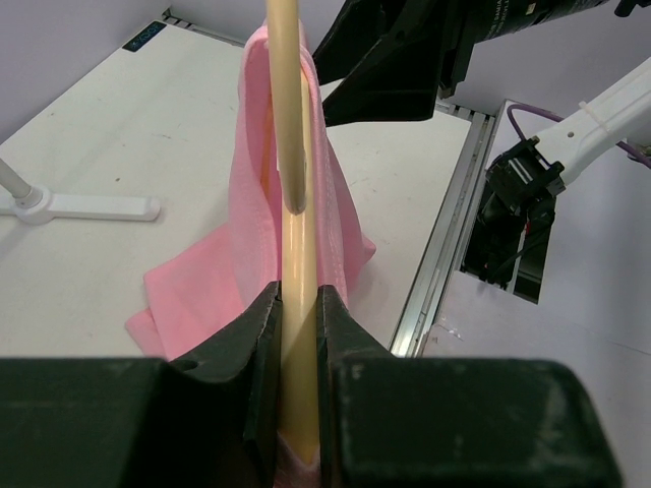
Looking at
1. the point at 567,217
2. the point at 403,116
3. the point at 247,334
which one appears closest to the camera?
the point at 247,334

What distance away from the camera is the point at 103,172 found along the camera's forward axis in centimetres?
63.5

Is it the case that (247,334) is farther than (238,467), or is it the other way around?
(247,334)

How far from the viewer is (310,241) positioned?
0.458 ft

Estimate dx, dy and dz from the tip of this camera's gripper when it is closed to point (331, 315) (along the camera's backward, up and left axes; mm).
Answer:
(41, -2, -9)

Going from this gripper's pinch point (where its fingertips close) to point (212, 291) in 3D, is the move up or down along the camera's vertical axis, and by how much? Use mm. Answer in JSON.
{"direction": "down", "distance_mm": 42}

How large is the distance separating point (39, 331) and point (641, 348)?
0.791 m

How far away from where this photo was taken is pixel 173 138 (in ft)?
2.223

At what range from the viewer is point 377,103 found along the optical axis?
0.888 feet

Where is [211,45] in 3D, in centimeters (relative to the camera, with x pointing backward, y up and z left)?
(-81.2, 41.5, 21.9)

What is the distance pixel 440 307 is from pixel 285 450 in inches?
18.61

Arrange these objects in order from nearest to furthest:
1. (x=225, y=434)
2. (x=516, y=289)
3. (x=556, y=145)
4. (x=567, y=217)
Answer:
(x=225, y=434) < (x=556, y=145) < (x=516, y=289) < (x=567, y=217)

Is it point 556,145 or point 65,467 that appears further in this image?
point 556,145

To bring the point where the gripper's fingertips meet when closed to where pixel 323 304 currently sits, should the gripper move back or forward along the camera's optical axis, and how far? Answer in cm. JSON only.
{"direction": "back", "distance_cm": 3.1}

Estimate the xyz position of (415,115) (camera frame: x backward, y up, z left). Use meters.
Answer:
(-0.279, 0.093, -0.069)

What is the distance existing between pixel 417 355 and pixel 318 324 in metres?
0.434

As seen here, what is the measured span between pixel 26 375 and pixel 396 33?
250mm

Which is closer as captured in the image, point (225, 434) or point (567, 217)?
point (225, 434)

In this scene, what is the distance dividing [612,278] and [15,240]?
87.0cm

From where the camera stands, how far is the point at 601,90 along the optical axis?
26.74 inches

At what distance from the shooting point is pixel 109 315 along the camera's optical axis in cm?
51.8

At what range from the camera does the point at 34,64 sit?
66.3 centimetres

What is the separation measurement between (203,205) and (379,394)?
609 mm

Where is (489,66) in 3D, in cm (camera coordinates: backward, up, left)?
(-72.1, 33.0, -31.3)

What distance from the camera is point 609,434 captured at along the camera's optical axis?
47.3 cm

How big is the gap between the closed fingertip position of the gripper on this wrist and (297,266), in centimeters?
1.9

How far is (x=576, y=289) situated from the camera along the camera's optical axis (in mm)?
571
